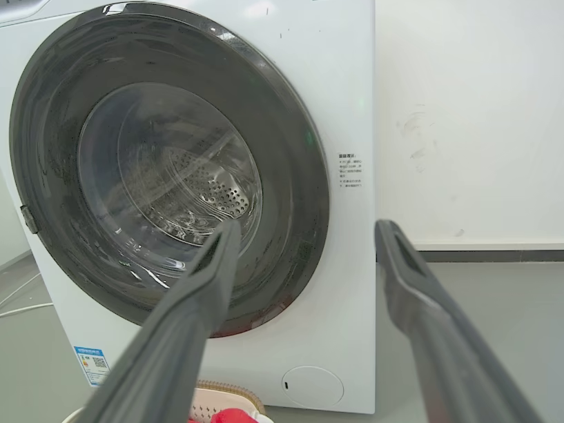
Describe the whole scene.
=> A white washing machine with a round, dark-rimmed glass door takes up most of the view, and its metal drum can be seen through the glass. To its right are a plain white wall with some marks, a dark baseboard and a grey floor. Two grey gripper fingers reach in from the bottom, and part of a light basket with something red in it shows at the lower edge.
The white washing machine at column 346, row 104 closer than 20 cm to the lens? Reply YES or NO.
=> NO
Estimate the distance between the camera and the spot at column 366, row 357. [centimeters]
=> 57.0 cm
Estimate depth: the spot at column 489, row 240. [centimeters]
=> 105.7 cm
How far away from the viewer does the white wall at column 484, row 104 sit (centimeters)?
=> 90.2 cm
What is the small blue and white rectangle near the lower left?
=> It is a printed label stuck on the front of the machine.
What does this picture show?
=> It shows a robot gripper's view of a large front-loading appliance, with a basket at the bottom edge.
